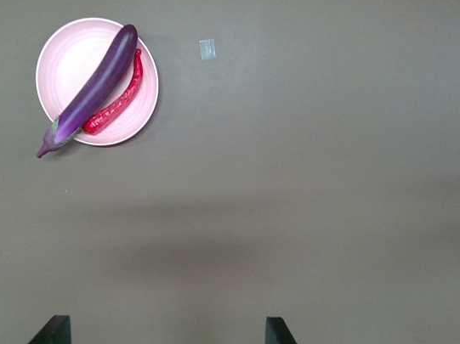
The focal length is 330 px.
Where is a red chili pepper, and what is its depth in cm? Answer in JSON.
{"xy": [101, 119], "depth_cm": 54.4}
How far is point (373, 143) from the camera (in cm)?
58.6
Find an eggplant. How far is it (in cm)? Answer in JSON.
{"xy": [115, 64], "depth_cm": 49.7}
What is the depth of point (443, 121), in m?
0.578
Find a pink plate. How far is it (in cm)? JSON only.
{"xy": [71, 54], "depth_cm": 53.6}
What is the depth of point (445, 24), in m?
0.542
